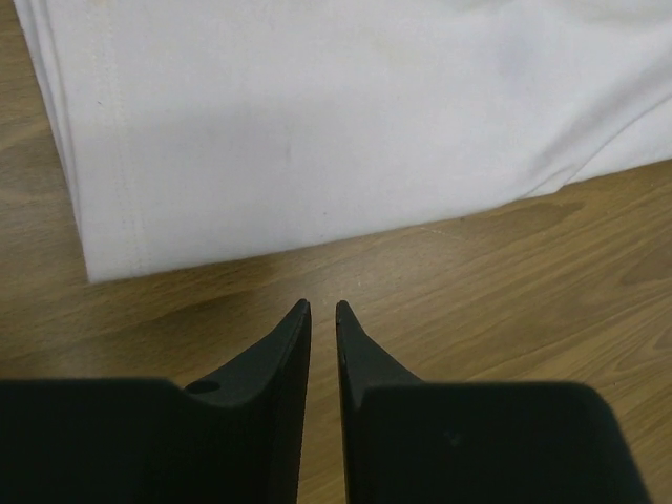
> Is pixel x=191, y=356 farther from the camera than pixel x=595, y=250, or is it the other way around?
pixel x=595, y=250
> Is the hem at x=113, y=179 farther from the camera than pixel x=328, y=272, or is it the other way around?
pixel x=328, y=272
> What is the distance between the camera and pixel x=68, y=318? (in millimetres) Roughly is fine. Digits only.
150
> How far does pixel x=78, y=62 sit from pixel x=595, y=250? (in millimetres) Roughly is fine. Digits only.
289
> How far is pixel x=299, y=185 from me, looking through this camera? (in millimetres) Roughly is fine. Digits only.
172
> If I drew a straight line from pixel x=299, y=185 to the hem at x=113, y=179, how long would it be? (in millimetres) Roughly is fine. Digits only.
69
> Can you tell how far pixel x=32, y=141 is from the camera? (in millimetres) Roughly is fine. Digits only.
137
